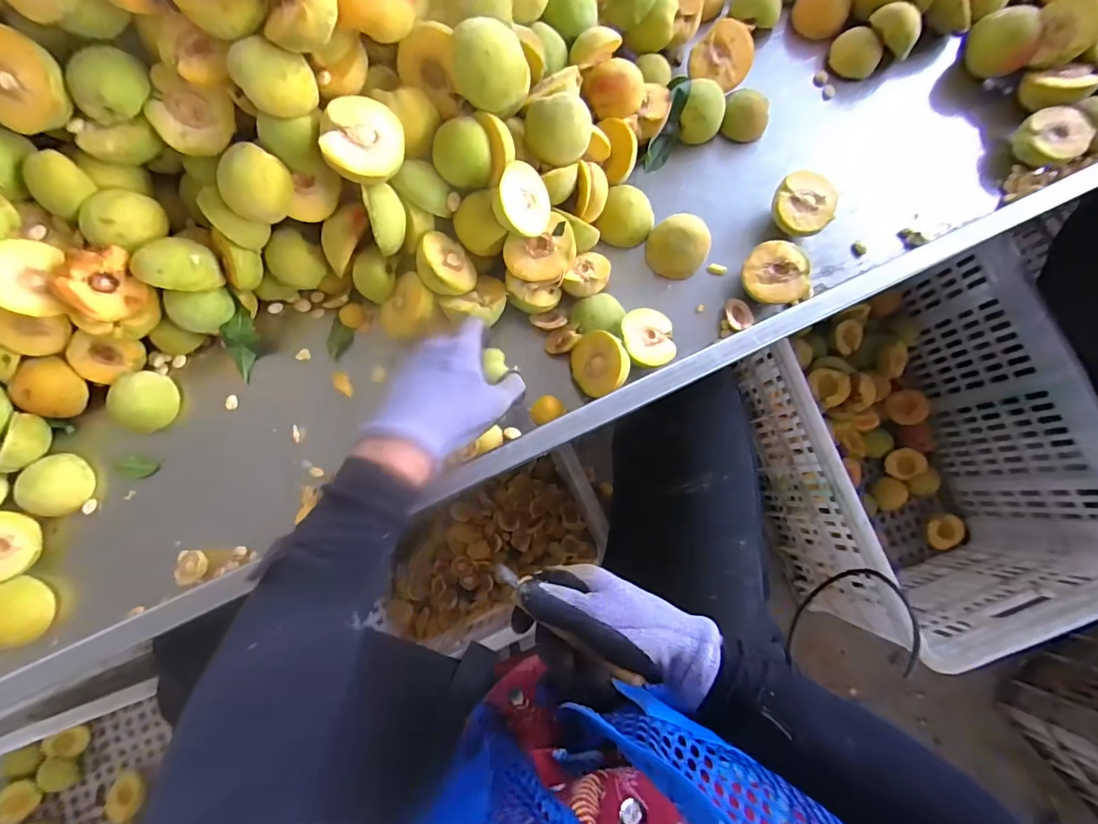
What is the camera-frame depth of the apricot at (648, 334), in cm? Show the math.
Edge pixels: (648, 308), (648, 368)
True size across the view ≈ 5.8 cm
Size in the image = 368 - 308 = 60 px
Focal length ≈ 470 px
Distance = focal length × true size / size in the image = 470 × 5.8 / 60 = 45.4 cm
